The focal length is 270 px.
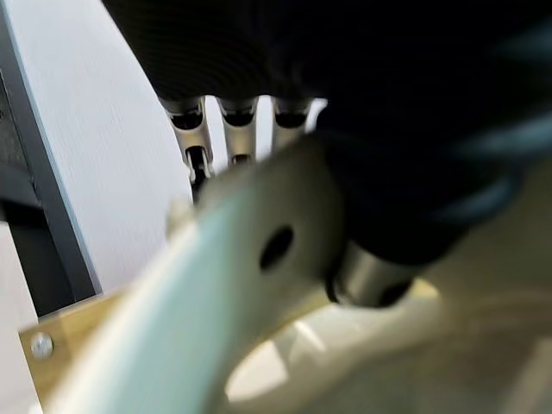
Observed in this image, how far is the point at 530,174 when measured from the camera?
69mm

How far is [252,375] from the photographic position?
4.22 inches

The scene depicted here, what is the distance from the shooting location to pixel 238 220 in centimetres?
6.8

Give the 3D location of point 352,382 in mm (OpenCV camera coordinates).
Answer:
(26, 61, 105)

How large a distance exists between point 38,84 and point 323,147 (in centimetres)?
18.8

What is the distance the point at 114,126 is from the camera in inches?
6.30

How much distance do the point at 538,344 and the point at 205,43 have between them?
136 millimetres

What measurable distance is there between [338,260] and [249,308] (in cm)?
3.1

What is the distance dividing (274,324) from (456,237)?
0.060 metres

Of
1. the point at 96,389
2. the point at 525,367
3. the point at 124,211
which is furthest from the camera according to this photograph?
the point at 124,211

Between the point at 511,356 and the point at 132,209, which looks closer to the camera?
the point at 511,356

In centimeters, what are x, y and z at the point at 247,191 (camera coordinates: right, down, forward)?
(-0.9, -0.8, 6.7)

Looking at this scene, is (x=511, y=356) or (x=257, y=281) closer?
(x=257, y=281)

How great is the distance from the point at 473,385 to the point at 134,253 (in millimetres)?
170

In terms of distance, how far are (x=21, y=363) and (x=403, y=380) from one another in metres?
0.170

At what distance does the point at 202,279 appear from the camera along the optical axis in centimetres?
6.8

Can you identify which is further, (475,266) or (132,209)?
(132,209)

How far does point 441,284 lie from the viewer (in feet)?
0.371

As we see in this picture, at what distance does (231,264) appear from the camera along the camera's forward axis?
2.80 inches

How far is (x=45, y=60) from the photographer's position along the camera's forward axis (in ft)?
0.521

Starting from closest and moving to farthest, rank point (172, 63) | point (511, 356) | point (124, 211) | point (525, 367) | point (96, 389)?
point (96, 389) → point (172, 63) → point (525, 367) → point (511, 356) → point (124, 211)

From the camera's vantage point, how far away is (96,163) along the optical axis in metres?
0.152

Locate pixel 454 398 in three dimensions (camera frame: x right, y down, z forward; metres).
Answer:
(0.071, 0.073, 0.114)
